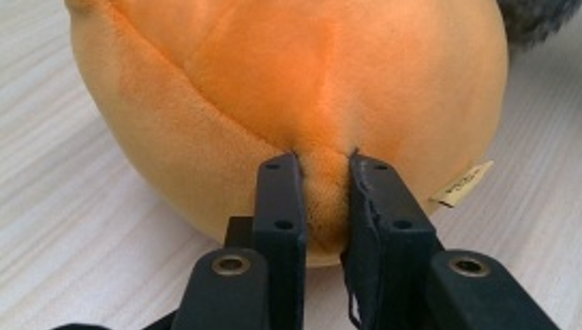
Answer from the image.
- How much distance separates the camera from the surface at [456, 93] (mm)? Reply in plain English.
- The distance from the camera to the surface at [456, 93] is 121 millimeters.
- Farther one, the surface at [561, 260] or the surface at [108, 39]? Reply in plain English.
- Of the surface at [561, 260] and the surface at [108, 39], the more remote from the camera is the surface at [561, 260].
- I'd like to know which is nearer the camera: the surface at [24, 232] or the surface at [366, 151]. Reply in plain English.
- The surface at [24, 232] and the surface at [366, 151] differ in depth, and the closer of them is the surface at [366, 151].
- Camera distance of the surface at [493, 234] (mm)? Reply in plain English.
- The z-distance from the camera to the surface at [493, 234] is 179 millimeters.
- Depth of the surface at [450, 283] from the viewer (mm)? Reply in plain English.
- The camera sees the surface at [450, 283] at a depth of 67 millimeters.
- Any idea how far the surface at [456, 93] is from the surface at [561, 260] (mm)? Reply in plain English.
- The Euclidean distance from the surface at [456, 93] to the surface at [561, 260] measures 95 millimeters.
